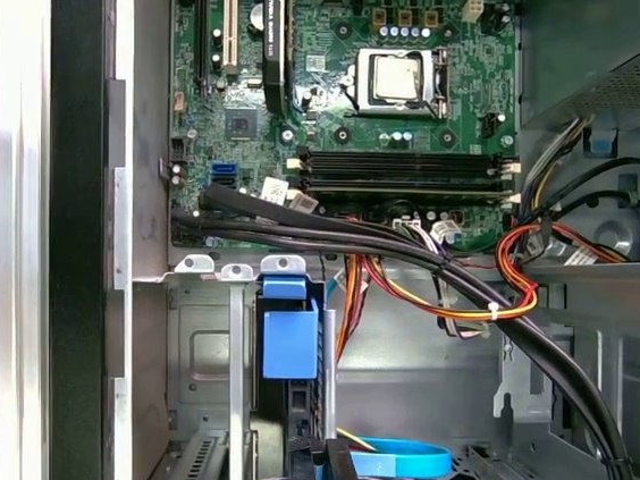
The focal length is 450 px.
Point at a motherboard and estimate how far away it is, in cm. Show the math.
Location: (364, 108)
Edges: (170, 118), (515, 126)
Apparent size = sqrt((515 - 170)^2 + (126 - 118)^2) = 345 px
Physical size: about 24.6 cm
Distance = focal length * physical size / apparent size = 450 * 24.6 / 345 = 32.1 cm
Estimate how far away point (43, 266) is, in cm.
32.6
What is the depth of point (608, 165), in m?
0.293
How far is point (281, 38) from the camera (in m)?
0.244
